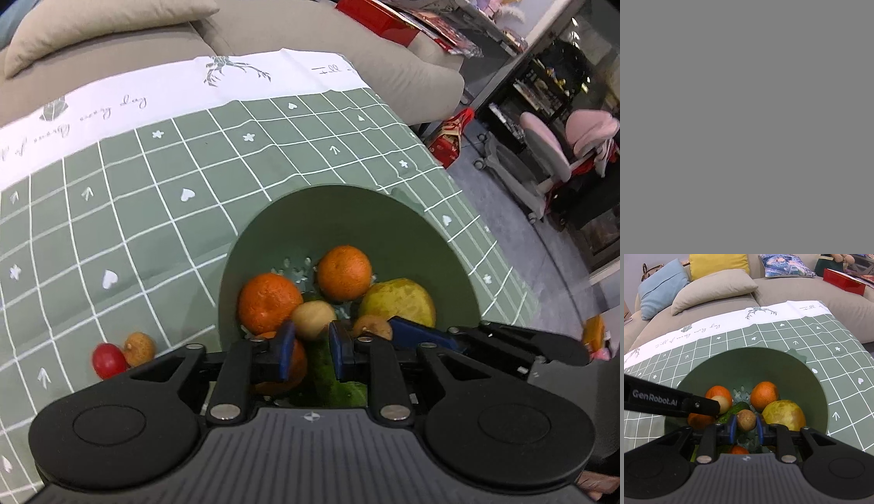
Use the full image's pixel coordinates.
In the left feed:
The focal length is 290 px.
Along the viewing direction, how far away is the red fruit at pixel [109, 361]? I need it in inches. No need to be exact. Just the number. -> 6
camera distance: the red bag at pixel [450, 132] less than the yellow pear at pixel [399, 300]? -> no
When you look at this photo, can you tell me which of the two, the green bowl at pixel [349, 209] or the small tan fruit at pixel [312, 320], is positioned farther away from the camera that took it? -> green bowl
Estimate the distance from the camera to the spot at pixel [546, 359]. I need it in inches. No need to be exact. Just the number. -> 5
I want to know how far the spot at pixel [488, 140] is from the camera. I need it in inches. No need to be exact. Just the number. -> 57
